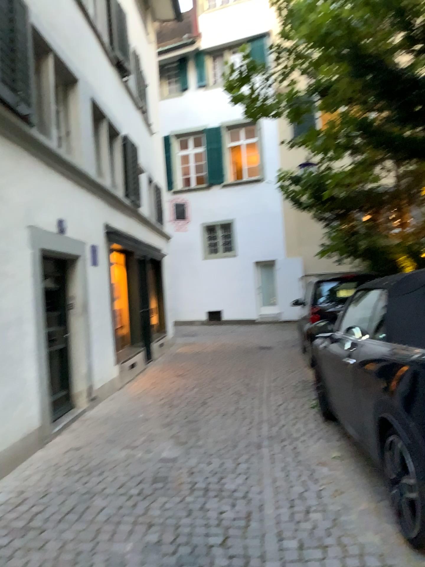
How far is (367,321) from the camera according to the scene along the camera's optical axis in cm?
323

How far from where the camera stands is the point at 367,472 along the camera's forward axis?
3.37m

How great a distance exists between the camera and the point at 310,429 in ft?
14.7

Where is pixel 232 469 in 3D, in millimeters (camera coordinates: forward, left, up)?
(3670, -163, -1496)

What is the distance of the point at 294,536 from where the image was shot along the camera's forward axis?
2615 millimetres

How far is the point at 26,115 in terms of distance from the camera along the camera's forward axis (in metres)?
4.21

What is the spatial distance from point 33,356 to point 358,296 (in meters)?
2.93

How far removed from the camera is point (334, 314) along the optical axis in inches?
168

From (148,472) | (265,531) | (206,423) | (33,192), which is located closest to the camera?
(265,531)

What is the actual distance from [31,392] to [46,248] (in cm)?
148

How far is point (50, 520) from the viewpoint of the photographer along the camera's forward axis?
288 cm

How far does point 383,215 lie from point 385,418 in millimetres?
1830

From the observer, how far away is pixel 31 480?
3574 mm

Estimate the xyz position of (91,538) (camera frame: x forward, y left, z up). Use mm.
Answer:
(2658, 681, -1471)

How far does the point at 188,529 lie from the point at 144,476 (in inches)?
35.1

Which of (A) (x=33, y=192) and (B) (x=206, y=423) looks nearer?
(A) (x=33, y=192)

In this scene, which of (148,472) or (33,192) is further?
(33,192)

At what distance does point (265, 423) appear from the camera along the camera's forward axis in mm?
4812

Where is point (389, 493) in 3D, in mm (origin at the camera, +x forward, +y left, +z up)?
(2674, -1010, -1229)

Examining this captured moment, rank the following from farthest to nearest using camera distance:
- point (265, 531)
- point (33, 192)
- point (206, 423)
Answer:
point (206, 423) → point (33, 192) → point (265, 531)

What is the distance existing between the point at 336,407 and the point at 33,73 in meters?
4.17

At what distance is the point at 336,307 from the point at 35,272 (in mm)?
2848
